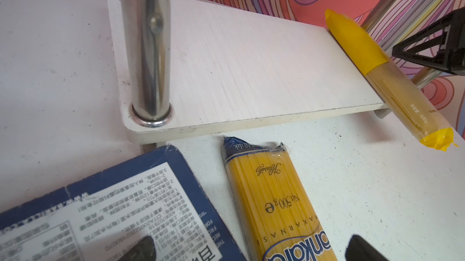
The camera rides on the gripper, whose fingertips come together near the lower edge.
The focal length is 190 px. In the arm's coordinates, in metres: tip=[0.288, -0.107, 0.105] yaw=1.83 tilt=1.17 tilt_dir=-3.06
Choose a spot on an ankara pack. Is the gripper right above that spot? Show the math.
Ankara pack: pixel (270, 197)
Going straight down, the gripper lands at: (232, 257)
Error right in the picture ~ 0.053 m
Error up in the picture ~ 0.060 m
Picture right, in the arm's axes = (cos(yaw), sin(yaw)) = (cos(1.83), sin(1.83)) = (-0.256, 0.967)
Picture up, in the arm's axes = (-sin(yaw), cos(yaw)) = (-0.967, -0.256)
Move = error right * picture right + error up * picture up = 0.053 * (-0.256, 0.967) + 0.060 * (-0.967, -0.256) = (-0.072, 0.036) m
Goal = tip + move = (0.288, -0.107) + (-0.072, 0.036) = (0.216, -0.071) m
Distance to move = sqrt((-0.072)**2 + 0.036**2) = 0.080 m
Lined up (within 0.02 m)? 0.080 >= 0.02, so no
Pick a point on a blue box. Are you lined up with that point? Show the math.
Blue box: pixel (91, 208)
Going straight down, the gripper lands at: (232, 257)
Error right in the picture ~ -0.077 m
Error up in the picture ~ 0.016 m
Picture right, in the arm's axes = (cos(yaw), sin(yaw)) = (cos(1.83), sin(1.83)) = (-0.256, 0.967)
Picture up, in the arm's axes = (-sin(yaw), cos(yaw)) = (-0.967, -0.256)
Move = error right * picture right + error up * picture up = -0.077 * (-0.256, 0.967) + 0.016 * (-0.967, -0.256) = (0.004, -0.079) m
Goal = tip + move = (0.288, -0.107) + (0.004, -0.079) = (0.292, -0.186) m
Distance to move = sqrt(0.004**2 + (-0.079)**2) = 0.079 m
Lined up (within 0.02 m)? 0.079 >= 0.02, so no
